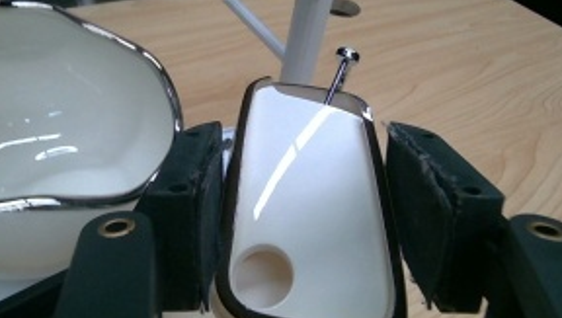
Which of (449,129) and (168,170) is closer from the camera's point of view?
(168,170)

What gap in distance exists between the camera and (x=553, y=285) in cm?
5.7

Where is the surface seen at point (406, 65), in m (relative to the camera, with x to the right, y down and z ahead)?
(0.124, -0.093, 0.418)

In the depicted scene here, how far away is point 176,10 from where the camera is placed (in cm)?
43.2

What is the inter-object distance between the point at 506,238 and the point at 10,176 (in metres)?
0.235

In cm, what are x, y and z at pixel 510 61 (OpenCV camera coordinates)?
(24.2, -10.4, 45.1)

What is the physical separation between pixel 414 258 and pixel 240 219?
36mm

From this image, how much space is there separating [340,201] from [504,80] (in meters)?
0.399

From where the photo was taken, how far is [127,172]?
0.792ft

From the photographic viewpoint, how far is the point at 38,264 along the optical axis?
0.173 meters

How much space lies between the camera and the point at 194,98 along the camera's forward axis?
1.118ft

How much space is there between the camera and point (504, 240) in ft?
0.228

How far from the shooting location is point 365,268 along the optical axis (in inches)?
3.38

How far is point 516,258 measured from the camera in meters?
0.065

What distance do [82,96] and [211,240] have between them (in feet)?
0.622

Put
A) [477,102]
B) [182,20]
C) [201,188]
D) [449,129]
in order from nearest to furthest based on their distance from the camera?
[201,188] < [449,129] < [477,102] < [182,20]

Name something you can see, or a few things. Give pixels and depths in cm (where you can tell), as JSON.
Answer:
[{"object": "small cream dish", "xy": [309, 221], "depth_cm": 9.0}, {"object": "round cream bowl", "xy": [16, 133], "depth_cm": 22.5}, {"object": "thin metal pin", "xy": [342, 75]}]

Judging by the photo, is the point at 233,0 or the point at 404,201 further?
the point at 233,0
